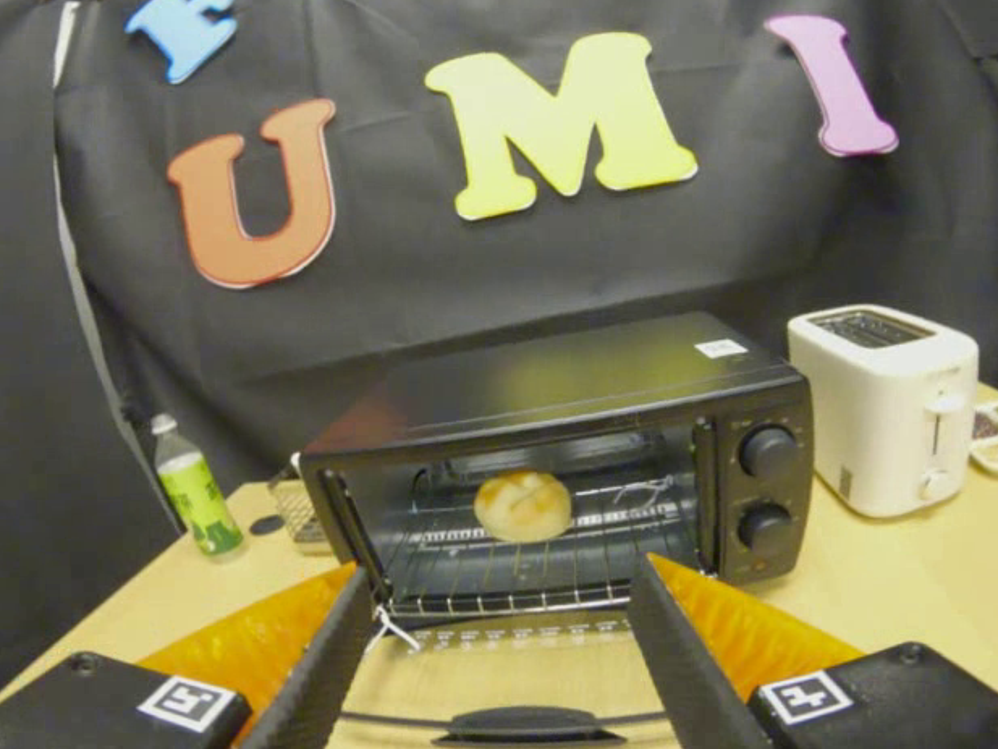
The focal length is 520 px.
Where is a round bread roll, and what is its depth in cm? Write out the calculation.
Pixel: (524, 500)
Opposite edges: (474, 506), (571, 506)
Size in pixels = 571 - 474 = 97 px
Real size ≈ 6.8 cm
Distance = focal length · real size / size in pixels = 520 · 6.8 / 97 = 36.5 cm
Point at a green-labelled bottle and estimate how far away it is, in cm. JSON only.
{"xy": [180, 460], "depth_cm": 47.0}
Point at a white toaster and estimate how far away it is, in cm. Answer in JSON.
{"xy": [892, 368], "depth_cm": 30.6}
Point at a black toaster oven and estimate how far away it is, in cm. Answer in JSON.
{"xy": [639, 416], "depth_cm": 28.3}
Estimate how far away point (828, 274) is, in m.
0.635
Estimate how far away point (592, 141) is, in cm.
65.1
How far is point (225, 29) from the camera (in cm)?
64.6
